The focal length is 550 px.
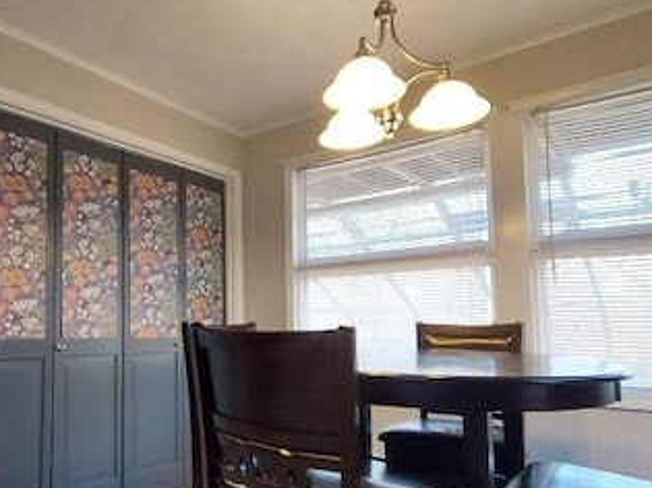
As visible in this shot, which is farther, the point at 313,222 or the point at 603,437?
the point at 313,222

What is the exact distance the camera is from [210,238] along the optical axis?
3.69m

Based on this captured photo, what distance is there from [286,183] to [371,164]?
1.96ft

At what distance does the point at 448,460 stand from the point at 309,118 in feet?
8.21

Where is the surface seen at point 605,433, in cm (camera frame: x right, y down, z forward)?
(122, 87, 277)

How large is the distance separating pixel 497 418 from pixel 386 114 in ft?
4.22

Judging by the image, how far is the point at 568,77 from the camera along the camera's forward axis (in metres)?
3.05

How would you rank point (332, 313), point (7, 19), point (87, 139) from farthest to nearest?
point (332, 313) → point (87, 139) → point (7, 19)

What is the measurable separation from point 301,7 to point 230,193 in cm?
159

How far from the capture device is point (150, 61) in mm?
2905

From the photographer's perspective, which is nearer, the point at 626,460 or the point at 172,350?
the point at 626,460

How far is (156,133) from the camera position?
329cm

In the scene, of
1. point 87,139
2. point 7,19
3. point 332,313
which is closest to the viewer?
point 7,19

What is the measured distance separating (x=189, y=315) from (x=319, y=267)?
0.92 metres

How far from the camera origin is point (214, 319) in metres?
3.64

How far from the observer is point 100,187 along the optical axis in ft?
9.48

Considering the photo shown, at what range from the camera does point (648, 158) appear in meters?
2.91

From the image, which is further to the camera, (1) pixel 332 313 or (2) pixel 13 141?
(1) pixel 332 313

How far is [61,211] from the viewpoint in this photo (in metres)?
2.62

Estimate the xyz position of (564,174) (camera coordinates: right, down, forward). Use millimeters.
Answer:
(1120, -329, 3054)

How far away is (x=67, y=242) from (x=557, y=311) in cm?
249

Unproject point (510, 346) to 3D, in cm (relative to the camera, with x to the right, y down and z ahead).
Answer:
(74, 44, 250)

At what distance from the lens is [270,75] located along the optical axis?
3.24 metres
